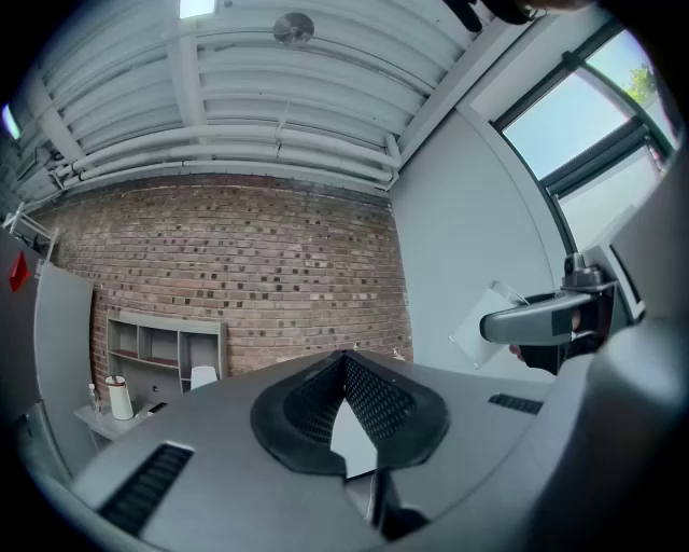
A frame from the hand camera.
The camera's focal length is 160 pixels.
Prompt: Need the farther of pixel 321,155 and pixel 489,281 from the camera.
Response: Pixel 321,155

Prompt: Camera distance of pixel 292,244? No need to be exact.
Response: 1.13 metres

Prompt: Compare the depth of pixel 447,328 and pixel 320,175. Which is farther?
Response: Pixel 320,175

Prompt: If you stretched a string from pixel 208,170 straight to pixel 321,155, how long would it be? No need to be exact.
Response: 0.98 metres

Prompt: From this vantage point, how far off is pixel 208,170? No need to be exact.
Response: 1.01 metres

